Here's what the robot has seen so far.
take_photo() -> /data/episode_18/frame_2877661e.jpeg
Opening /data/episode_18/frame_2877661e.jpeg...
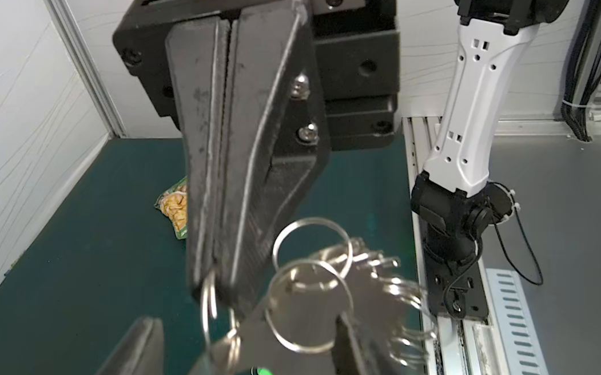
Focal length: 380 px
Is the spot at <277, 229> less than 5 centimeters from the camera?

No.

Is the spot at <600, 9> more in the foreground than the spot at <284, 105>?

No.

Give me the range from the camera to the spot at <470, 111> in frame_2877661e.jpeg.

Approx. 45.3 centimeters.

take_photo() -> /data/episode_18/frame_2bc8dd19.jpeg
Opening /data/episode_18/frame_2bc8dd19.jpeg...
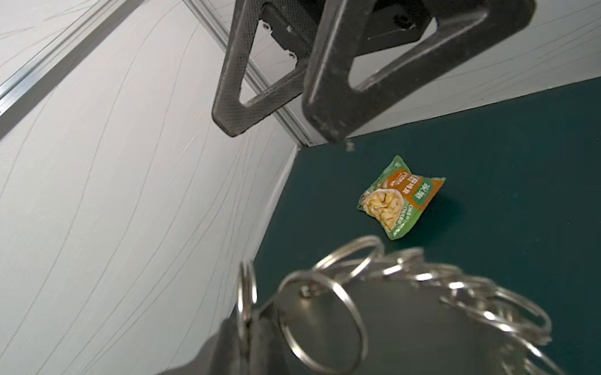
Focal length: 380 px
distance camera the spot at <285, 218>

Approx. 90.7 centimeters.

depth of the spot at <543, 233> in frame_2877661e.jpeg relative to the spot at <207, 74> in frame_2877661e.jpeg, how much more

Approx. 52.6 centimeters.

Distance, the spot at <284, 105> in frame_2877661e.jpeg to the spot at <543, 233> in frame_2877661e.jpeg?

Approx. 63.7 centimeters.

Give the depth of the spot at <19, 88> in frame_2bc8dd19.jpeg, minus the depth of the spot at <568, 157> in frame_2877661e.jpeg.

-21.6 centimeters.

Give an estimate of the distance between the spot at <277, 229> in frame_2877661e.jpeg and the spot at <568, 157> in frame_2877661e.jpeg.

Approx. 75.8 centimeters.

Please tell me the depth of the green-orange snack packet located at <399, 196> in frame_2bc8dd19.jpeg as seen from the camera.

Approx. 71.8 centimeters.

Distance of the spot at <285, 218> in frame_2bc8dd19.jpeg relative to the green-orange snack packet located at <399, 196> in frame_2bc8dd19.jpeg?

Approx. 28.8 centimeters.

